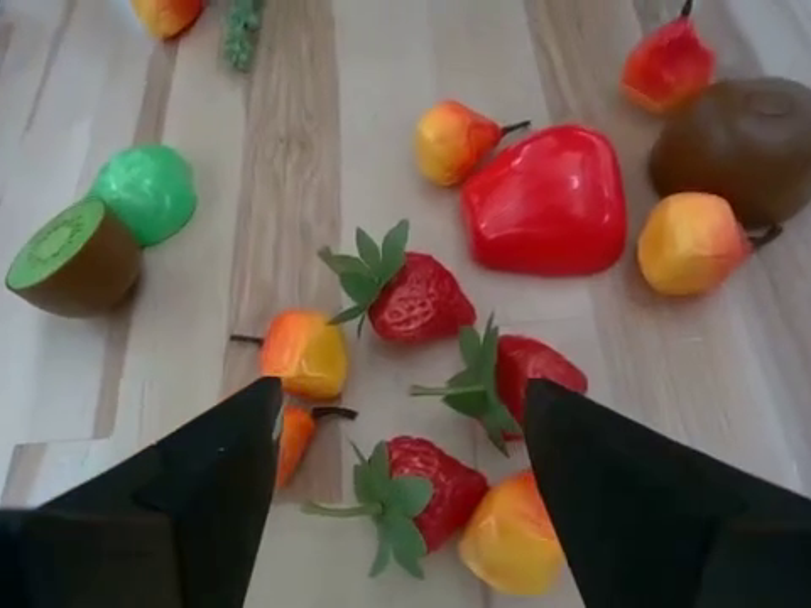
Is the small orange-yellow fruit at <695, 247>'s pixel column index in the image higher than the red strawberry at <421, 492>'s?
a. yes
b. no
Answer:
a
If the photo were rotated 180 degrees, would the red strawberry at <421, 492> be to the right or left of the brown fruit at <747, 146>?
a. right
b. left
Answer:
a
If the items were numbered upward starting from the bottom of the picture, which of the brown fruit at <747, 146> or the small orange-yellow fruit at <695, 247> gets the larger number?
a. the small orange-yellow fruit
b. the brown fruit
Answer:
b
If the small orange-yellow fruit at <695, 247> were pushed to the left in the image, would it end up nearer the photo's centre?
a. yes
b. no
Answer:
a
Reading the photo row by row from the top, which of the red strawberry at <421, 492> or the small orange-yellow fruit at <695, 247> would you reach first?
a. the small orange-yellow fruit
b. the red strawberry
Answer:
a
